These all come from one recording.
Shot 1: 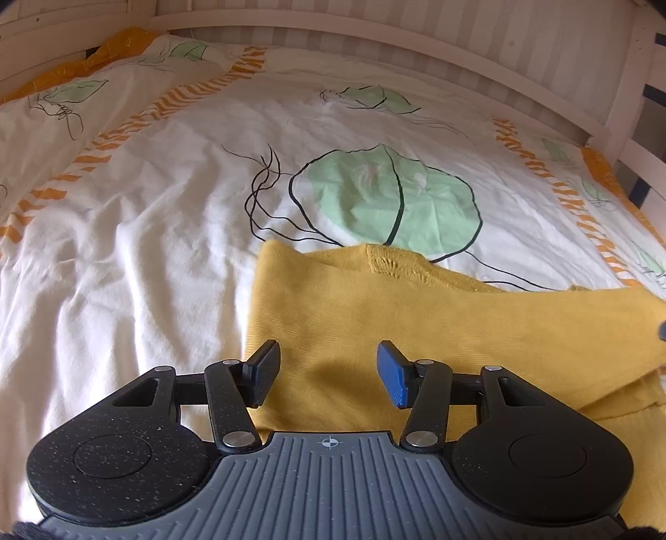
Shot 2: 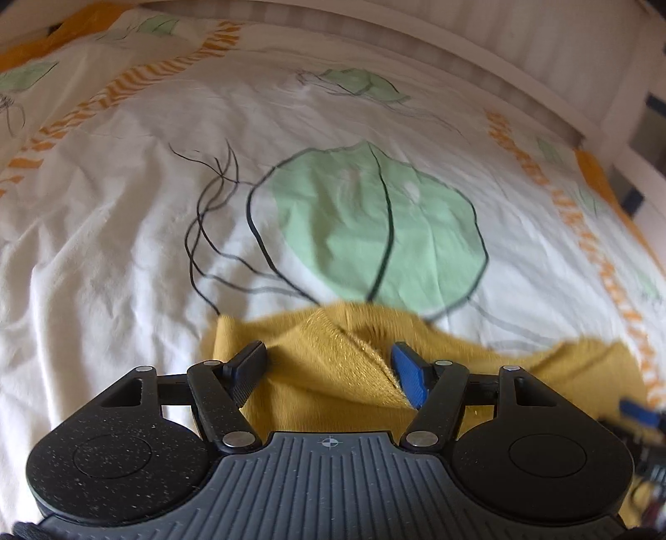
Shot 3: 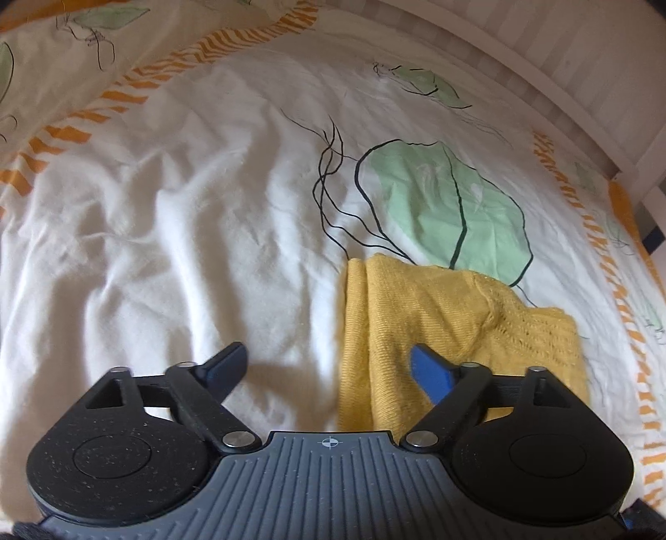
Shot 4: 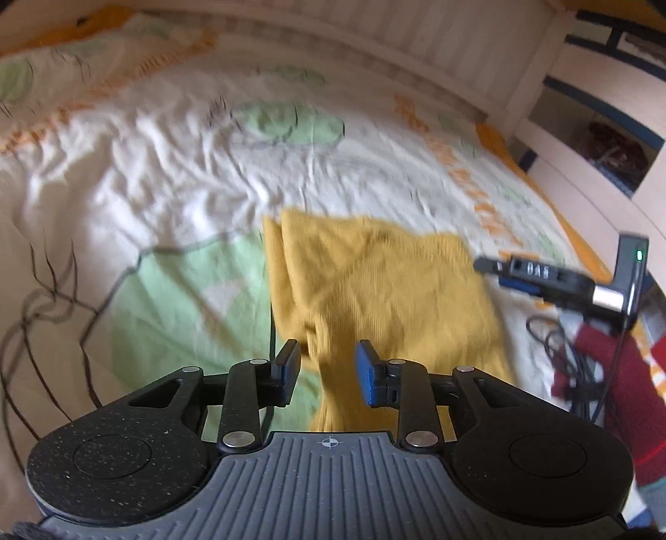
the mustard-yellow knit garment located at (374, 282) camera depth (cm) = 24
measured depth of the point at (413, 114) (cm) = 102
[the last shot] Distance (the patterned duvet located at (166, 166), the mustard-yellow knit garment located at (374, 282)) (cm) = 27
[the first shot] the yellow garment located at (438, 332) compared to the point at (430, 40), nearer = yellow garment located at (438, 332)
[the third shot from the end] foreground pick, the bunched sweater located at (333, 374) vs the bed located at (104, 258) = bunched sweater
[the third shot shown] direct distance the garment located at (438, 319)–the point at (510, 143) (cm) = 63
